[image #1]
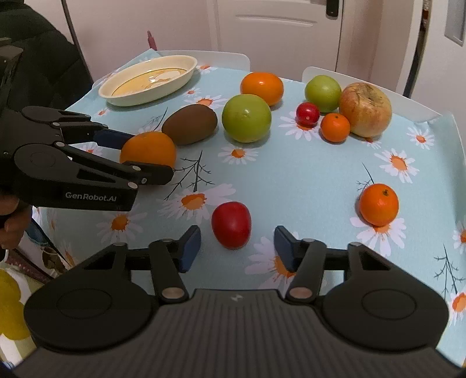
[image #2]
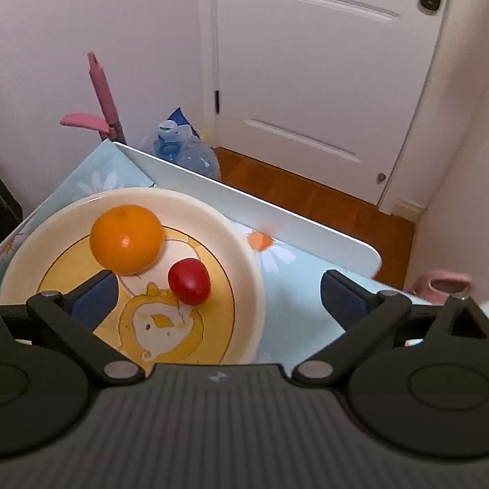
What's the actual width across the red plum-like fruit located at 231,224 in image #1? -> approx. 0.029 m
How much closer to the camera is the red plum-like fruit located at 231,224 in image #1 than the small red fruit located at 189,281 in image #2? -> 0.078 m
